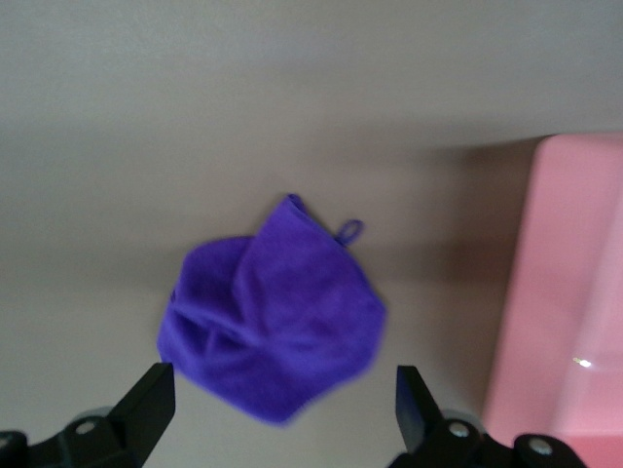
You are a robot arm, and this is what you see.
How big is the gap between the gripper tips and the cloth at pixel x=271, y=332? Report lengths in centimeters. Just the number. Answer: 14.8
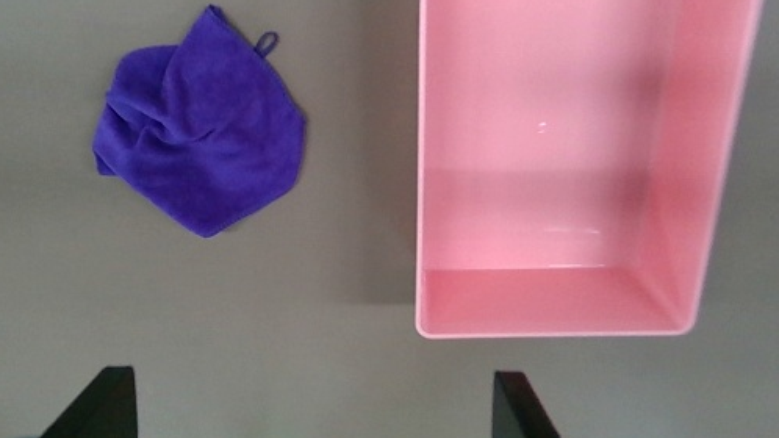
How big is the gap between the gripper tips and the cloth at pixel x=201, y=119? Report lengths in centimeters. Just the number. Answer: 41.3
